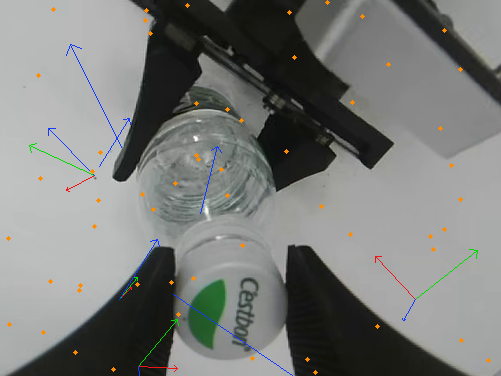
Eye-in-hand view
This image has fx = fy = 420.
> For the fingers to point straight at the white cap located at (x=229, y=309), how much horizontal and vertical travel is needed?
left: 0.1 cm and down: 0.4 cm
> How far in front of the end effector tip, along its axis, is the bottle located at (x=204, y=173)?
6.4 cm
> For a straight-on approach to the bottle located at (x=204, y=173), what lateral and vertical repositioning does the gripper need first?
left: 1.0 cm and up: 0.7 cm
